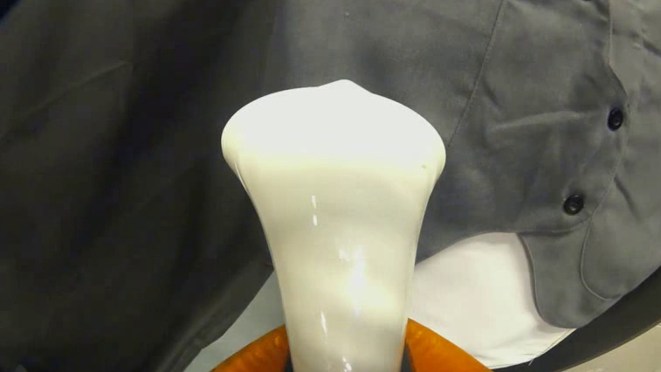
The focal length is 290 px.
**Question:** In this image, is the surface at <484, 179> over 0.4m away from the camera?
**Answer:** no

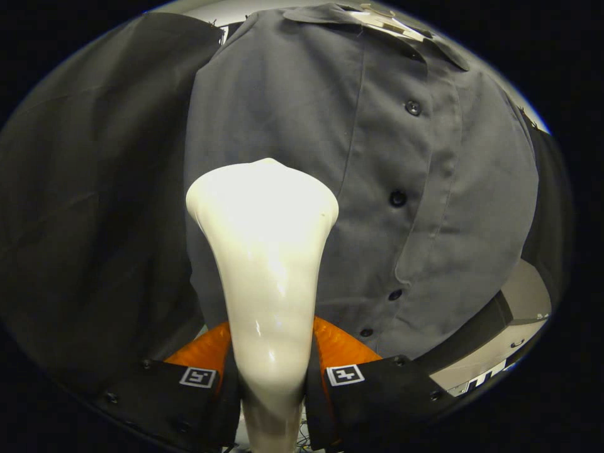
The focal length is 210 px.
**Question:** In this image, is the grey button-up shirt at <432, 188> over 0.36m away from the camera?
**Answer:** no

